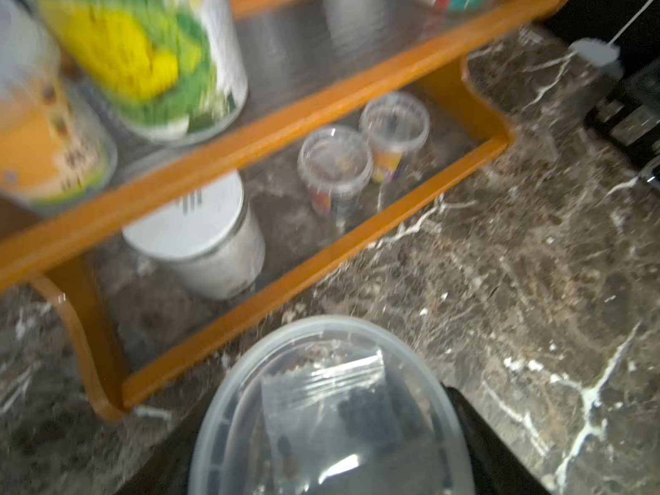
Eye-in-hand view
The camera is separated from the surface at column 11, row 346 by 0.269 m.
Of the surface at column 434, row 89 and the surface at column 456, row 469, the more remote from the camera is the surface at column 434, row 89.
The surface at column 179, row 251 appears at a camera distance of 0.182 m.
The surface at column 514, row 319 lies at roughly 0.286 m from the camera.
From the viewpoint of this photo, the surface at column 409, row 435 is 0.078 m away.
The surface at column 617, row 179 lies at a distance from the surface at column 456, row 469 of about 0.474 m.
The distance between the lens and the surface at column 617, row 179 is 0.356 m.
